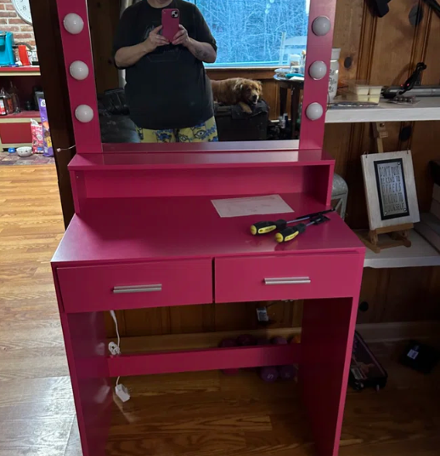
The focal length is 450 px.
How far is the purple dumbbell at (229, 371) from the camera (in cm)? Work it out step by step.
Edges: (226, 338), (230, 374)
Actual size across the line of sight ≈ 15.2 cm
Size in the image = √((230 - 226)² + (374 - 338)²) = 36 px
Depth = focal length · actual size / size in the image = 450 · 15.2 / 36 = 190.0 cm
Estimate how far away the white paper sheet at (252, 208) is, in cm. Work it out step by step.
Edges: (215, 209), (287, 203)
Actual size across the line of sight ≈ 22.0 cm
Size in the image = √((287 - 215)² + (209 - 203)²) = 72 px
Depth = focal length · actual size / size in the image = 450 · 22.0 / 72 = 137.5 cm
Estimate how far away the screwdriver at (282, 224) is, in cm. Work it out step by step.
Edges: (250, 226), (334, 210)
Actual size across the line of sight ≈ 22.4 cm
Size in the image = √((334 - 250)² + (226 - 210)²) = 86 px
Depth = focal length · actual size / size in the image = 450 · 22.4 / 86 = 117.2 cm
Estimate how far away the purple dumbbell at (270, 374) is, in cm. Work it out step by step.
Edges: (259, 374), (278, 374)
Actual size across the line of sight ≈ 7.3 cm
Size in the image = 278 - 259 = 19 px
Depth = focal length · actual size / size in the image = 450 · 7.3 / 19 = 172.9 cm
